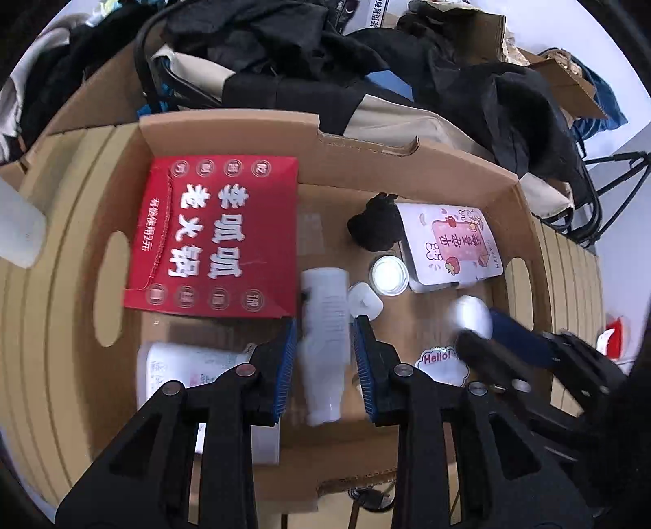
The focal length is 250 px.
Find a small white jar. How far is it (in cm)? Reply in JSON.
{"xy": [388, 274], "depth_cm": 17.5}
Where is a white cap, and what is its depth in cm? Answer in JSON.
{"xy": [363, 301], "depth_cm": 16.6}
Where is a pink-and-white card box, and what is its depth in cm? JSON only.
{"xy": [452, 243], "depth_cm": 18.5}
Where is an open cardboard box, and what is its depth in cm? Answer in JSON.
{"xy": [407, 154], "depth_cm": 15.7}
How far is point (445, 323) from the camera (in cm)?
18.5
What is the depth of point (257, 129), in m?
0.134
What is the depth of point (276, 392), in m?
0.071
